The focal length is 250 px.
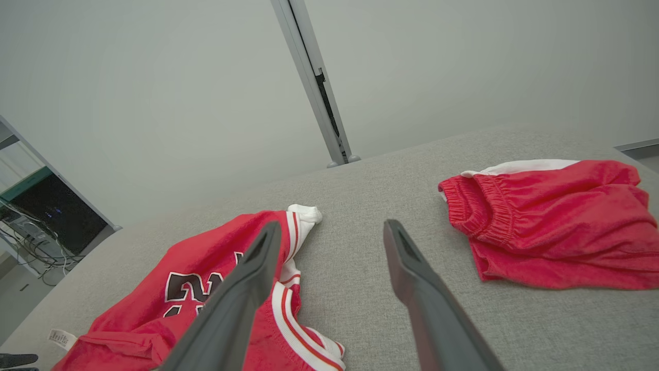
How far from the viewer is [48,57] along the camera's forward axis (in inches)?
25.80

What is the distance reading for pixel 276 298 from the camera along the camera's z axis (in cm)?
20.9

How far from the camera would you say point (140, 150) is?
0.814m

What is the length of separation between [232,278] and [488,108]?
2.564 ft

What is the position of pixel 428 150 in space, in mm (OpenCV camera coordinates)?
(173, -59, 440)

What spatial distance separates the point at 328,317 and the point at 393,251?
7.18 inches

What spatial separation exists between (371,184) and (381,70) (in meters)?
0.386

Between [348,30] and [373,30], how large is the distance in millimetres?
58

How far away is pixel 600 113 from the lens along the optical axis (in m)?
0.636

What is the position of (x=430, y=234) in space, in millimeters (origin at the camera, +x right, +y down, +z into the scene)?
(110, 54, 274)

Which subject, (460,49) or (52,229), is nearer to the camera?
(460,49)

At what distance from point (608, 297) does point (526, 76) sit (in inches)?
24.69

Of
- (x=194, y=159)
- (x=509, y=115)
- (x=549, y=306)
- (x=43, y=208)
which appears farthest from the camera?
(x=43, y=208)

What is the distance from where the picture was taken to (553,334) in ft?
0.568

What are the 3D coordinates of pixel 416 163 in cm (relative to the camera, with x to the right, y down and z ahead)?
(14.2, -3.5, 41.1)

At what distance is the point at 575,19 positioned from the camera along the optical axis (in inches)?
20.83

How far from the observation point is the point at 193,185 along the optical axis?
0.882 metres

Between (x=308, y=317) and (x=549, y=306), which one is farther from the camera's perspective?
(x=308, y=317)

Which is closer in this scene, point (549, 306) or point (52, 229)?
point (549, 306)

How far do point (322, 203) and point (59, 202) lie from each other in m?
1.644

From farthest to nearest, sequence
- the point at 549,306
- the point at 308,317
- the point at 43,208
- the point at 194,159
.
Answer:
the point at 43,208 > the point at 194,159 > the point at 308,317 > the point at 549,306

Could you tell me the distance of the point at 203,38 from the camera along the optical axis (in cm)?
62.2

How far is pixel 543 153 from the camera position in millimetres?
337
